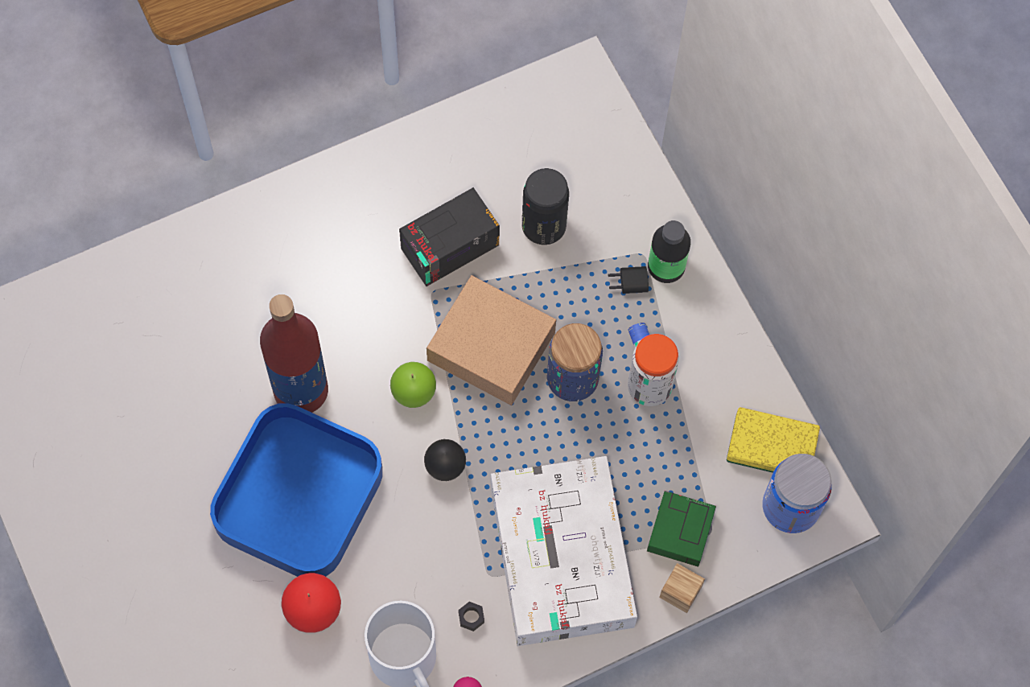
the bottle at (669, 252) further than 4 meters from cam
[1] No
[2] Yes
[1] No
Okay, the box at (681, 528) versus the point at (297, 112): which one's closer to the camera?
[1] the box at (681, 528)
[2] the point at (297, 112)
[1] the box at (681, 528)
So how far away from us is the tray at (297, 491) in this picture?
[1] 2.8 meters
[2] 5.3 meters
[1] 2.8 meters
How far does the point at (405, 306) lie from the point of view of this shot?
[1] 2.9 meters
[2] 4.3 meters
[1] 2.9 meters
